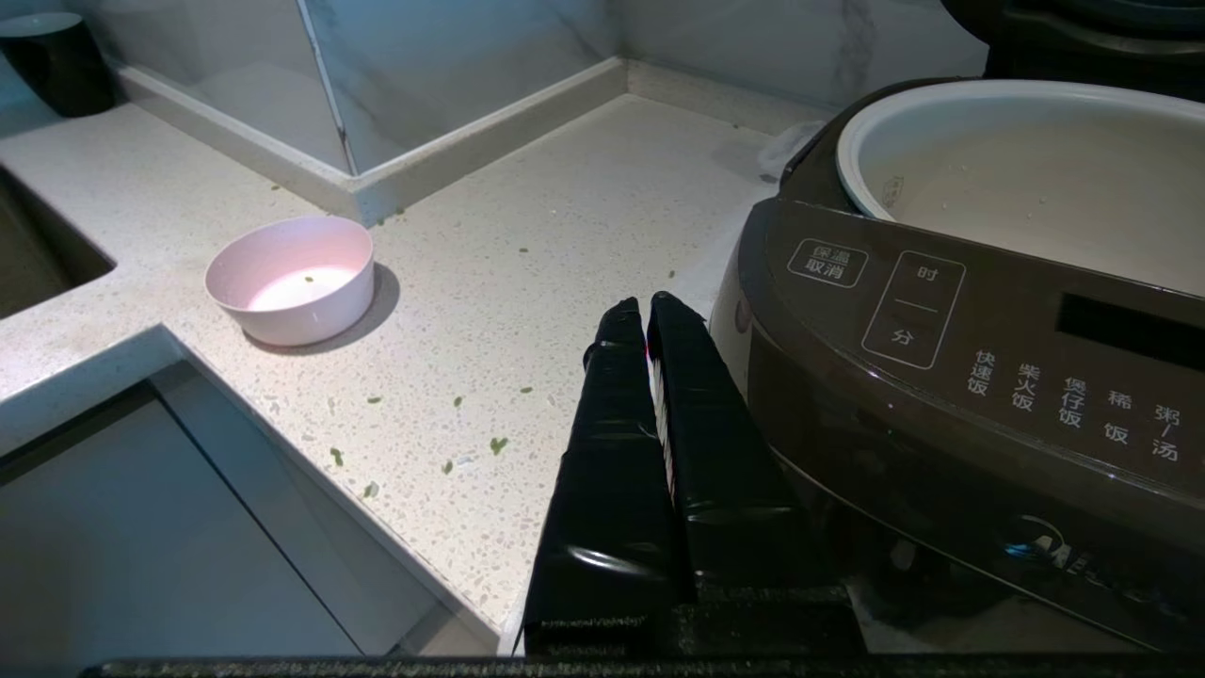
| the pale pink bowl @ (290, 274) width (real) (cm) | 12 |
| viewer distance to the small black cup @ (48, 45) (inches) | 27 |
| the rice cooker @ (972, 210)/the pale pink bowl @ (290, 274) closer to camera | rice cooker |
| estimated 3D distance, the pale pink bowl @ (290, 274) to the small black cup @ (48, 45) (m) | 0.48 |
